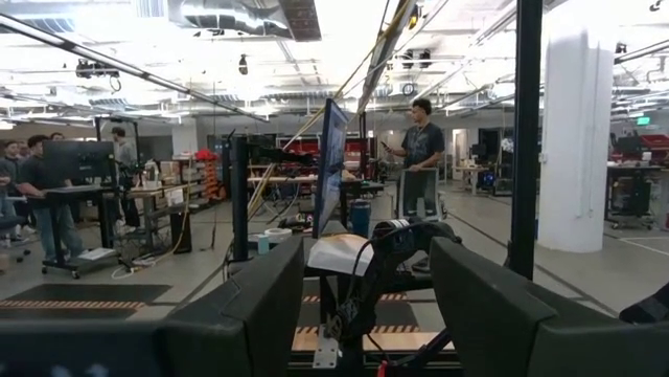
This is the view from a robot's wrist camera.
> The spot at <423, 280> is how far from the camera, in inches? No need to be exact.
About 44 in.
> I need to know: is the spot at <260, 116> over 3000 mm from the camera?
Yes.
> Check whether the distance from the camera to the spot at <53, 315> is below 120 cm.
No.
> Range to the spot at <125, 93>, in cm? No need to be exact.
About 531 cm.
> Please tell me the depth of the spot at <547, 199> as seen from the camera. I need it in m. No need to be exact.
About 3.88 m.
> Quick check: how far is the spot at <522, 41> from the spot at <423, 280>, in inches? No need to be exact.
About 30 in.
